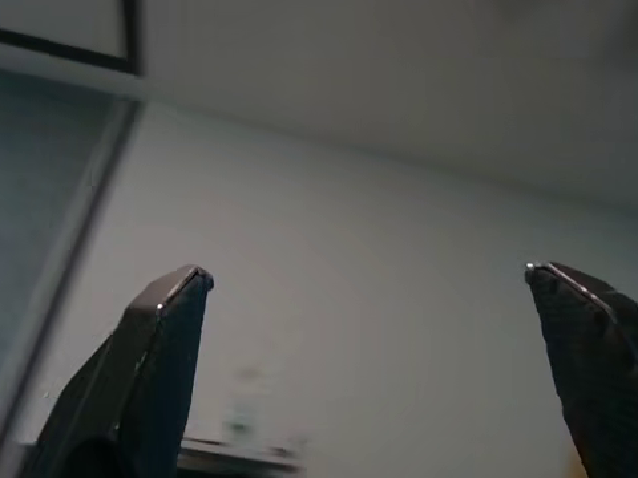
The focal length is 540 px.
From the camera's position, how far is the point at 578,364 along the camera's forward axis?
9.1cm

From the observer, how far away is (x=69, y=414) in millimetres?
69

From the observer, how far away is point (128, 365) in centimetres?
7.6

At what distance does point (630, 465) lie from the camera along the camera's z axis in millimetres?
78

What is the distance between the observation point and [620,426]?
8.0 cm

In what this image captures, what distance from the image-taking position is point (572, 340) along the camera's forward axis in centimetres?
9.5

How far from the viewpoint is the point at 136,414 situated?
0.237 feet
